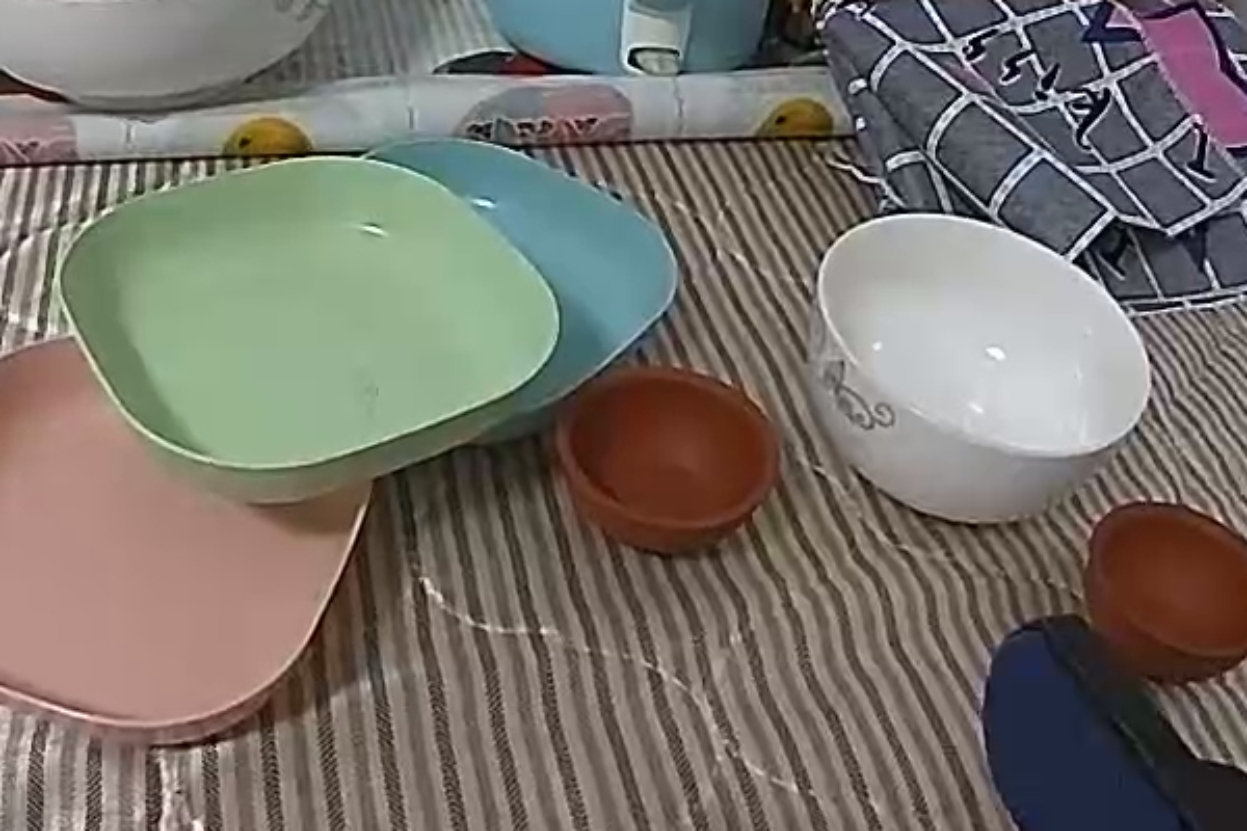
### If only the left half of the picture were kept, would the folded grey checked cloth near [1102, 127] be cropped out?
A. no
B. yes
B.

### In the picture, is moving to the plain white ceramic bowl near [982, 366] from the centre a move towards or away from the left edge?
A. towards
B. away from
B.

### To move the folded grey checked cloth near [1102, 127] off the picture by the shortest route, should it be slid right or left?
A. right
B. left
A.

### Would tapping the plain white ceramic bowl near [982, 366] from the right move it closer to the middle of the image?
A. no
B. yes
B.

